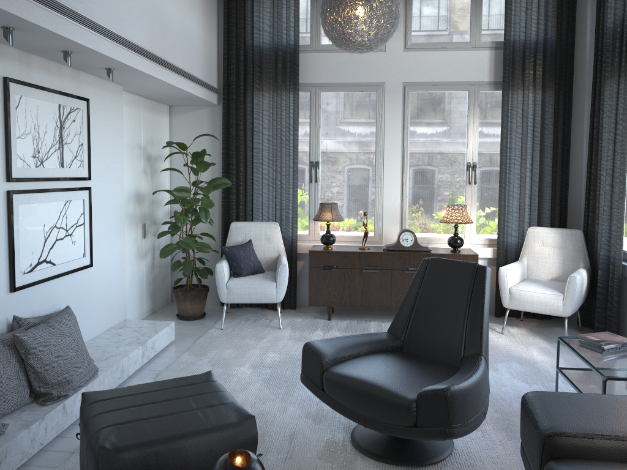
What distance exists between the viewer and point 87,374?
282 cm

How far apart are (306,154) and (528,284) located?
2.22 metres

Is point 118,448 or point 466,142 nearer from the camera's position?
point 118,448

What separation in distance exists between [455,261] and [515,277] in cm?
184

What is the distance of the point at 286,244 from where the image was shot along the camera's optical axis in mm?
4974

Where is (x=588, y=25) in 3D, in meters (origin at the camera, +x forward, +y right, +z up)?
(4.67, 2.37, 1.62)

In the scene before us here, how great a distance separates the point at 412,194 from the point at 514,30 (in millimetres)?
1636

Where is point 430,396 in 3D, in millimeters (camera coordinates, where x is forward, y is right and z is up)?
(2103, 454, -712)

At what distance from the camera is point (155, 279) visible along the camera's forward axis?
489 cm

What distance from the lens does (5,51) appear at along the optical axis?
2718 mm

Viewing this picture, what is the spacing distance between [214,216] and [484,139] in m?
2.59

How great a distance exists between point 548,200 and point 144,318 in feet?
11.9

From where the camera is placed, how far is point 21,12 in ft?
7.33

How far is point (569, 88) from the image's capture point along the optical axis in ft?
15.2

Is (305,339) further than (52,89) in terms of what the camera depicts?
Yes

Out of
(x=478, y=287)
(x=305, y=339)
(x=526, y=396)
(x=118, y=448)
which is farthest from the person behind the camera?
(x=305, y=339)

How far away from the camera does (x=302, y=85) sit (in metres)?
4.99

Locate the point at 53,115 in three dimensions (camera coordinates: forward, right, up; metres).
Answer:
(3.10, -1.48, 0.56)

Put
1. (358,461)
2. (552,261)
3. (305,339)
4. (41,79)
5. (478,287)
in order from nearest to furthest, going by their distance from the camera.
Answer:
(358,461) < (478,287) < (41,79) < (305,339) < (552,261)

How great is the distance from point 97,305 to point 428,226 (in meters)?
2.88

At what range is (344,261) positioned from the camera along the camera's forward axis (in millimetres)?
4557

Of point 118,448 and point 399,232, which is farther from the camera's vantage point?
point 399,232

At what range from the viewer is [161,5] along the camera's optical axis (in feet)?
12.1
